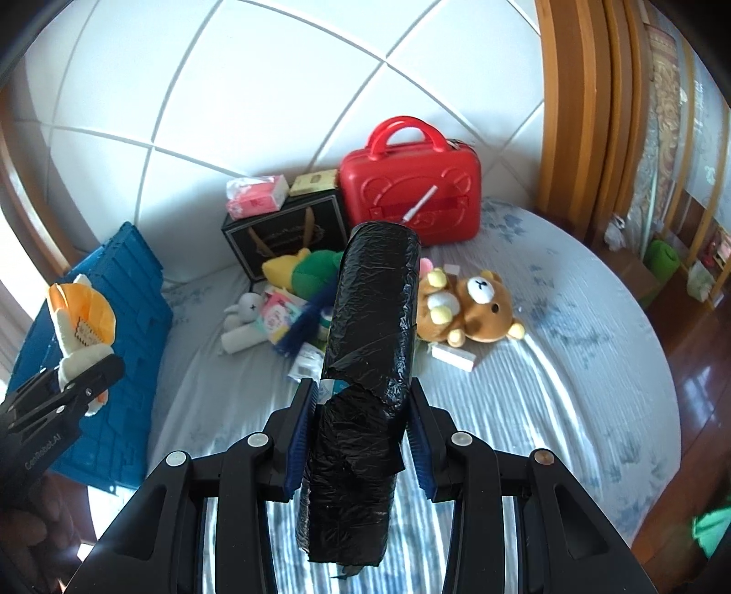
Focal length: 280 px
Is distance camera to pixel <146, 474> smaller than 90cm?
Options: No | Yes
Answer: Yes
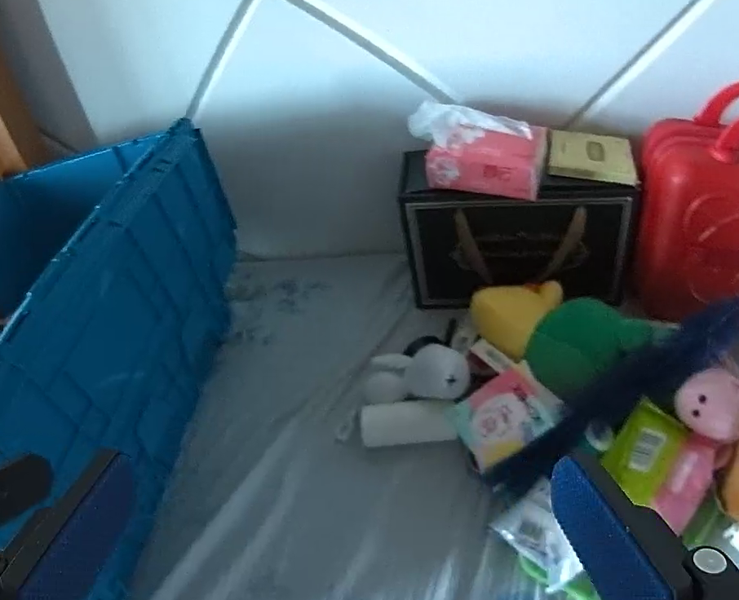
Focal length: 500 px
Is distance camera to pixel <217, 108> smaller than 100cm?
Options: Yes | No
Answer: Yes
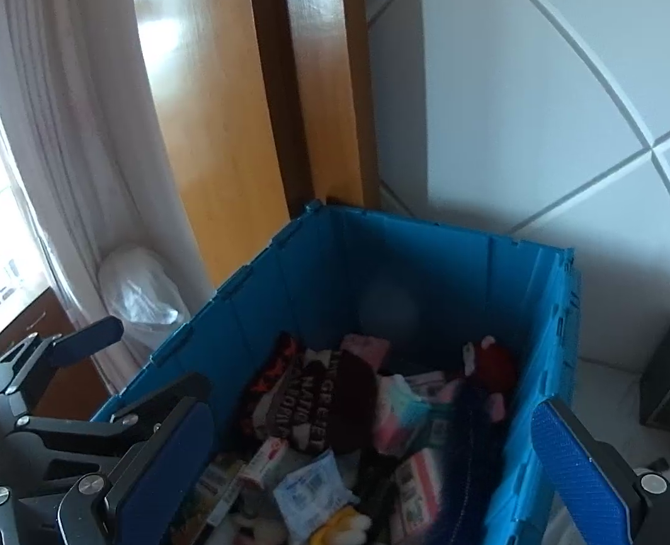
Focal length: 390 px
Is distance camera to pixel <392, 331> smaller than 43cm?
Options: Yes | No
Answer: No
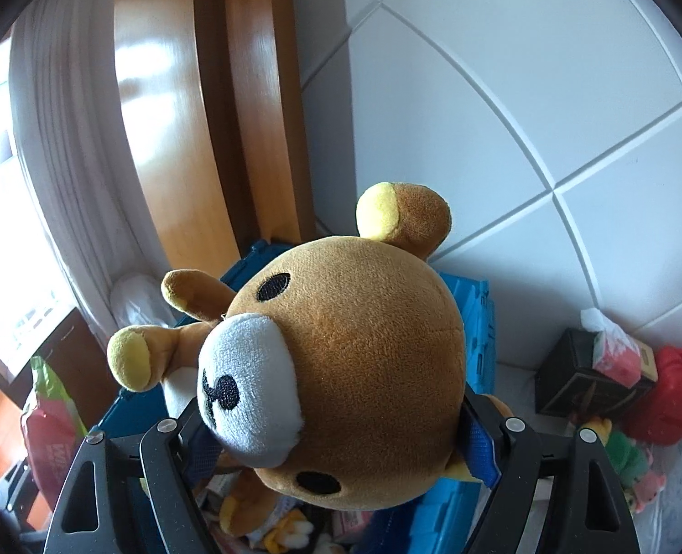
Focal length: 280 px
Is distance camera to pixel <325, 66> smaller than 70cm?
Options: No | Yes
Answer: Yes
